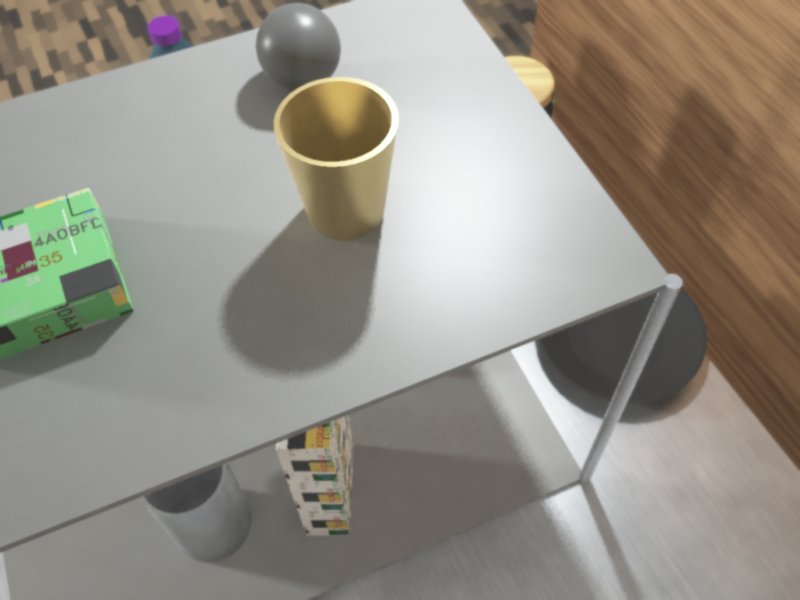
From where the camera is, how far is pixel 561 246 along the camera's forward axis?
0.495m

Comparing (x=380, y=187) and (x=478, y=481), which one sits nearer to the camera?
(x=380, y=187)

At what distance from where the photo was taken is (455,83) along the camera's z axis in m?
0.574

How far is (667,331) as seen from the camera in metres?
0.813

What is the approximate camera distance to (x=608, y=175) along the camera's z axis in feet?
3.606

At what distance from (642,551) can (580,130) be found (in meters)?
0.610

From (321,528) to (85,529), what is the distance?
208mm

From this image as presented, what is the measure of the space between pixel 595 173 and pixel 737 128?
30.1 cm

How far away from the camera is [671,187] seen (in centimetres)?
97.9

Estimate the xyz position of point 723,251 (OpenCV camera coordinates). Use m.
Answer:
(0.366, -0.055, 0.935)

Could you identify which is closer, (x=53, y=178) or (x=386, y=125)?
(x=386, y=125)

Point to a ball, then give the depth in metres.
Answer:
(297, 46), 0.527 metres

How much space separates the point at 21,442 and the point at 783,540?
1.985ft

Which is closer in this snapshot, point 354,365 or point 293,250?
point 354,365

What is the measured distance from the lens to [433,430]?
760 mm

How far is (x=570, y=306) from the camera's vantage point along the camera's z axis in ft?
1.546

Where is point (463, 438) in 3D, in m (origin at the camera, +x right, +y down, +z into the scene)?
(0.058, 0.126, 0.755)

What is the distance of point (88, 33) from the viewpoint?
2436 mm
